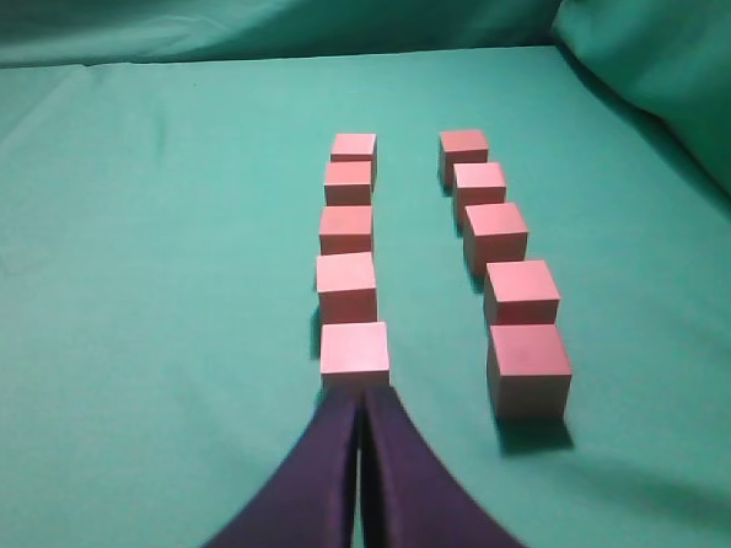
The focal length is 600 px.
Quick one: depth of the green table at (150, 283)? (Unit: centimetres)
35.3 centimetres from the camera.
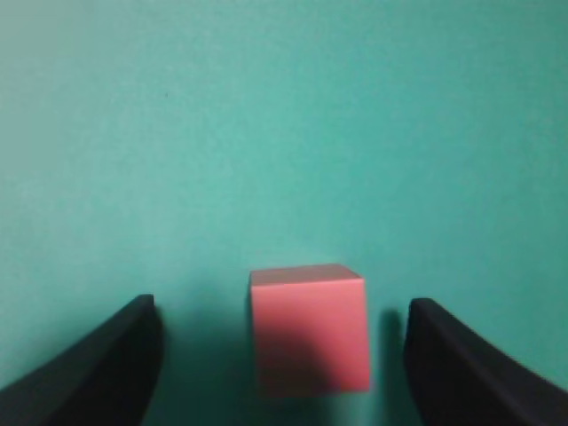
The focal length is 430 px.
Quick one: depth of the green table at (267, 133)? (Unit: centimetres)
14.6 centimetres from the camera.
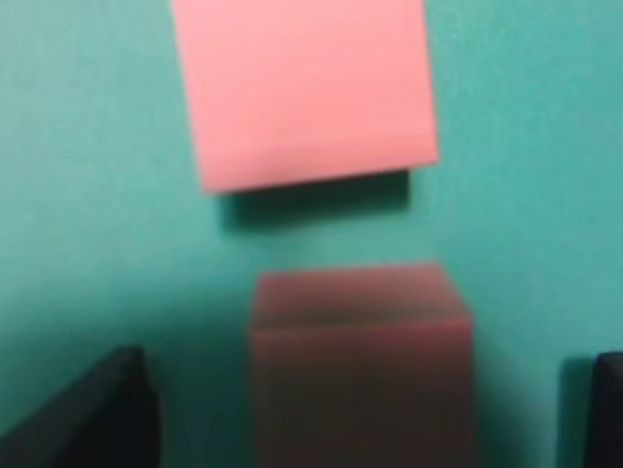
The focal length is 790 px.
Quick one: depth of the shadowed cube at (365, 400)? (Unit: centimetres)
10.5 centimetres from the camera.
